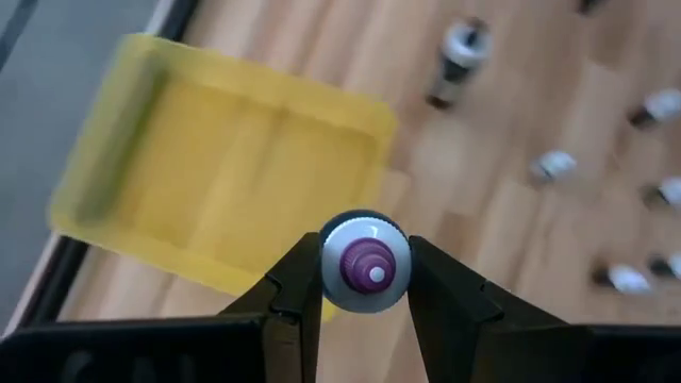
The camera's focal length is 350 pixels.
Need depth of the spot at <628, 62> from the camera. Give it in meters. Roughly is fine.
0.34 m

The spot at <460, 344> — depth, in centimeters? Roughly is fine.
6 cm

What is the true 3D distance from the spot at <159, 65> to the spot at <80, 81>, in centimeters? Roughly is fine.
123 cm

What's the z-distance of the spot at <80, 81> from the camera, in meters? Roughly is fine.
1.25 m

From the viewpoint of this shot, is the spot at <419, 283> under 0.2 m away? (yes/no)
Yes

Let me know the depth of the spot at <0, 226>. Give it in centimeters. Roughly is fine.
120 cm

